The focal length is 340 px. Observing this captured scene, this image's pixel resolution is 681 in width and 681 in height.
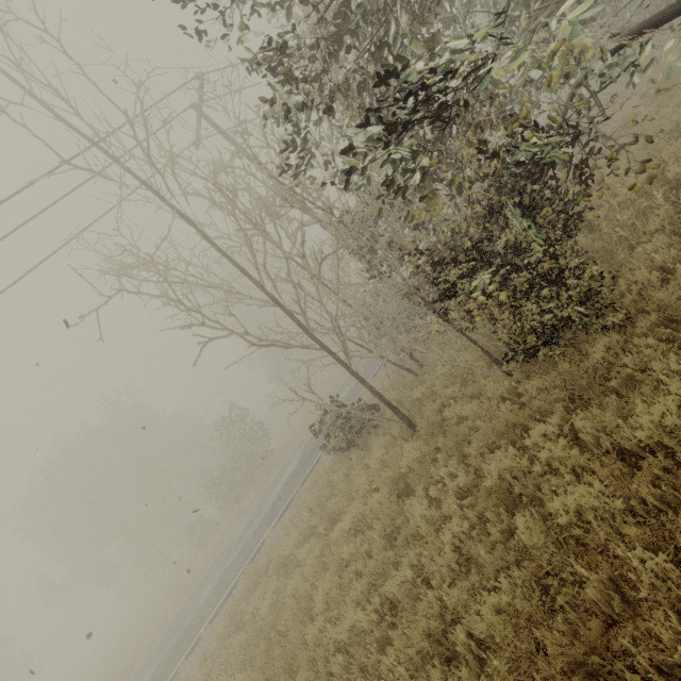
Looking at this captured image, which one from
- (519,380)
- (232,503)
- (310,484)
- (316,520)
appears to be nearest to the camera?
(519,380)

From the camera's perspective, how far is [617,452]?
416 cm

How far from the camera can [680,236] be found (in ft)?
19.2

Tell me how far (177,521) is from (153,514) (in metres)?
7.62

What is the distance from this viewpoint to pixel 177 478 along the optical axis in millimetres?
34094

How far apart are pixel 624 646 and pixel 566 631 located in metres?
0.48

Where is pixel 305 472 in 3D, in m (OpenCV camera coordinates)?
(-1.54, 5.91, 15.18)

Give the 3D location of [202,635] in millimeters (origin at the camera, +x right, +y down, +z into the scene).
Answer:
(-4742, 10162, 11719)

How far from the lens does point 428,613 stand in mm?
4477

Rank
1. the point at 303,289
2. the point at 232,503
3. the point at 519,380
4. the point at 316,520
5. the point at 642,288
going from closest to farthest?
1. the point at 642,288
2. the point at 519,380
3. the point at 303,289
4. the point at 316,520
5. the point at 232,503

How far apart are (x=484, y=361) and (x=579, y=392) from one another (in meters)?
3.21

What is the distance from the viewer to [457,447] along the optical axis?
643 centimetres

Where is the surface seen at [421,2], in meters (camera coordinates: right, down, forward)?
(1.30, -5.38, 5.43)

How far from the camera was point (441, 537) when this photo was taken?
198 inches

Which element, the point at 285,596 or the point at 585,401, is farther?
the point at 285,596

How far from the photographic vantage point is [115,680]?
18.1 m

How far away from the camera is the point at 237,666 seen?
7.77 meters

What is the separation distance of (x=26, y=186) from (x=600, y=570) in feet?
41.0

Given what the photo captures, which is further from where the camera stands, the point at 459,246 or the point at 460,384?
the point at 460,384

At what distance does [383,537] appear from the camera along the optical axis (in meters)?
6.95

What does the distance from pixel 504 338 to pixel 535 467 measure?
188 centimetres

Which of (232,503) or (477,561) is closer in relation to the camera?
(477,561)
